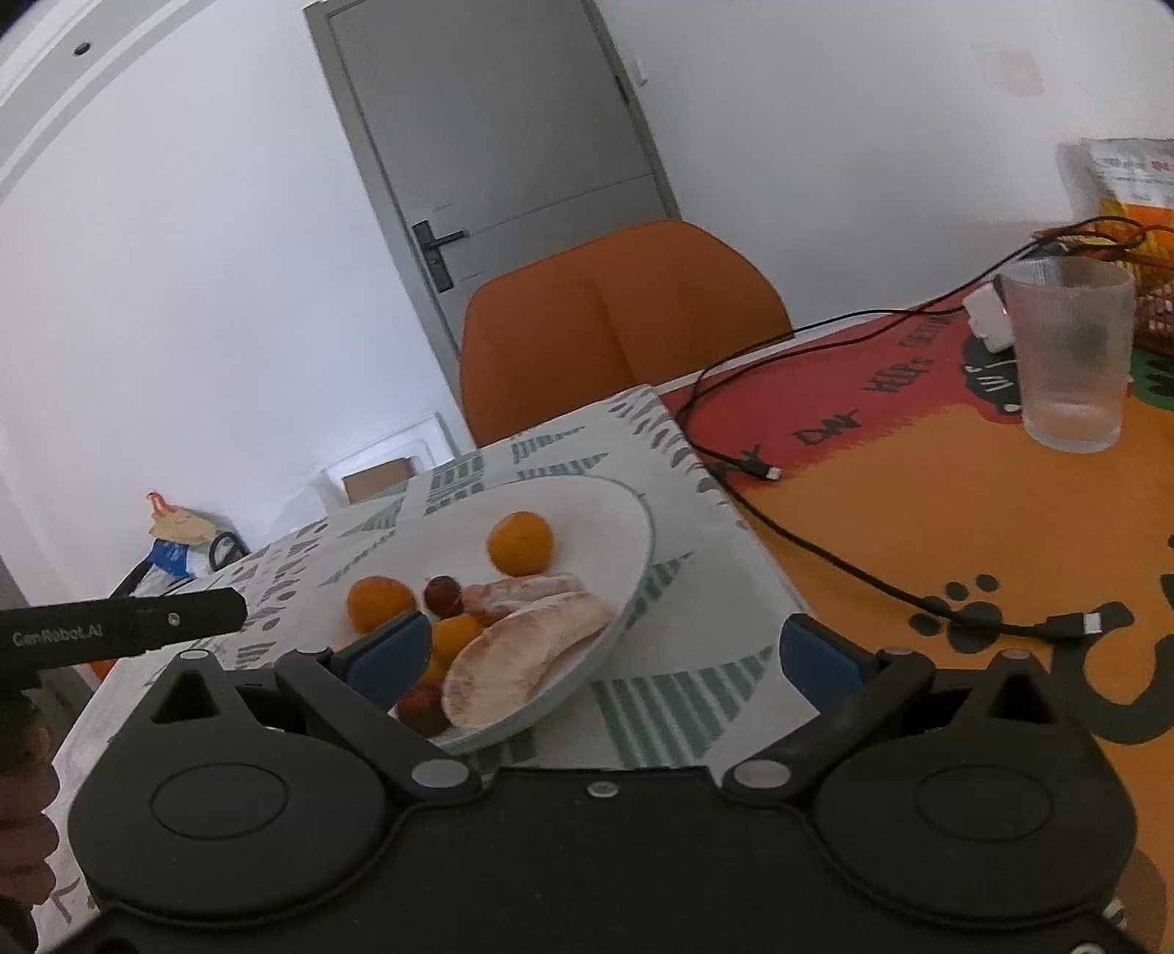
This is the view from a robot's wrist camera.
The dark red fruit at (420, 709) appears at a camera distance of 21.2 cm.
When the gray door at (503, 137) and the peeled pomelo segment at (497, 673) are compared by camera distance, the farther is the gray door.
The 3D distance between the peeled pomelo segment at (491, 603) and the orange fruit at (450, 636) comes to 2.7 cm.
